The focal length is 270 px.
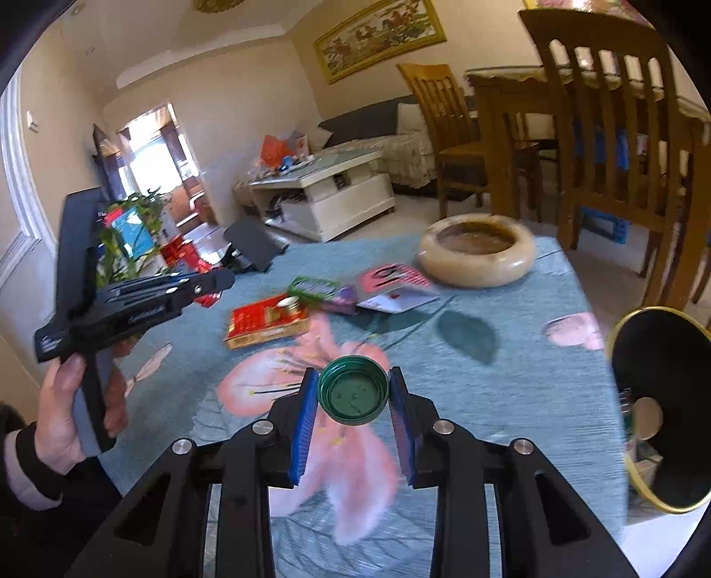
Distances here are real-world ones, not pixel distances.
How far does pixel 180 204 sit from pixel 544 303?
16.076 feet

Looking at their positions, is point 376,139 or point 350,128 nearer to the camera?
point 376,139

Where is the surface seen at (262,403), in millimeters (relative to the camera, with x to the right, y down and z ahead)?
(-77, 85, 217)

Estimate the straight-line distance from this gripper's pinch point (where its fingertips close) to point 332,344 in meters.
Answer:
0.12

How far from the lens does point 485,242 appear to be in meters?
0.30

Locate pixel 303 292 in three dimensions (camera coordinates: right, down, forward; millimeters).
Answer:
(-51, -14, 286)

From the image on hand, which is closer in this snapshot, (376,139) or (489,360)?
(489,360)

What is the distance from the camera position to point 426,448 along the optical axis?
7.1cm

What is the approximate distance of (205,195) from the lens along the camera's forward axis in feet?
9.77

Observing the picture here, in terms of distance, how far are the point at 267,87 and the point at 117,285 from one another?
13.031 ft

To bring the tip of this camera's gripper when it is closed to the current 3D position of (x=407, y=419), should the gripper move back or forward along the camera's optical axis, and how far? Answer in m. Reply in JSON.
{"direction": "back", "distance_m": 0.047}

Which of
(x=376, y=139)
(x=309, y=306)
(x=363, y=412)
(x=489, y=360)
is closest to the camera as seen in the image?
(x=363, y=412)

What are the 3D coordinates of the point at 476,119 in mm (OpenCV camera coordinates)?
(731, -1084, 1194)

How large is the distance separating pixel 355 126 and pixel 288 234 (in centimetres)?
175.7

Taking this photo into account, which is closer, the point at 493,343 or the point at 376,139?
the point at 493,343

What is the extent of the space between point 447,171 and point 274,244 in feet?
3.82

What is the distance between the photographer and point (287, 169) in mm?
1679

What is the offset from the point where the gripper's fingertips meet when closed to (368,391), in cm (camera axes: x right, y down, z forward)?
(0.7, 0.3, -0.9)

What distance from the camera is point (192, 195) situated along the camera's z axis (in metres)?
3.79

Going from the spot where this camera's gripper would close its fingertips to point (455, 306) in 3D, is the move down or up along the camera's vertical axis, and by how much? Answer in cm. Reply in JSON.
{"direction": "up", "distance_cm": 3.6}

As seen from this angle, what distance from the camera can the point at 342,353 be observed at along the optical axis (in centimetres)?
23.8

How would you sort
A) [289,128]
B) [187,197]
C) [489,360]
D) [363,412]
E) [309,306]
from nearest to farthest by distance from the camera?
[363,412]
[489,360]
[309,306]
[289,128]
[187,197]

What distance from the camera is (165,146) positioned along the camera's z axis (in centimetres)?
303.1

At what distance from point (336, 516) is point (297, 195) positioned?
6.003ft

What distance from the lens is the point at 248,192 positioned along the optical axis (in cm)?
263.6

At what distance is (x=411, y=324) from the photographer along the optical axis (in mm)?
240

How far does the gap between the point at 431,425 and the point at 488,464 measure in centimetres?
2.3
